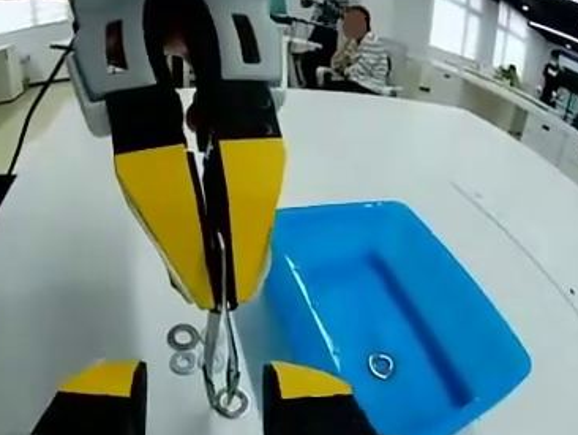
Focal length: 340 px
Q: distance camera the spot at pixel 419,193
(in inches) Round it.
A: 16 inches
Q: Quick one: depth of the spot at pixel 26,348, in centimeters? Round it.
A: 14 centimeters
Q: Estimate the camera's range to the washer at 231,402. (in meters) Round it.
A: 0.16 meters
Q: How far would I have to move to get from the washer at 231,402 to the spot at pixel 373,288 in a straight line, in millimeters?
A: 138 millimeters
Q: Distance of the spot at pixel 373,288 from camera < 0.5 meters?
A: yes
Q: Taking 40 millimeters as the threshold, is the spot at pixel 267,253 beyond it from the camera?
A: yes
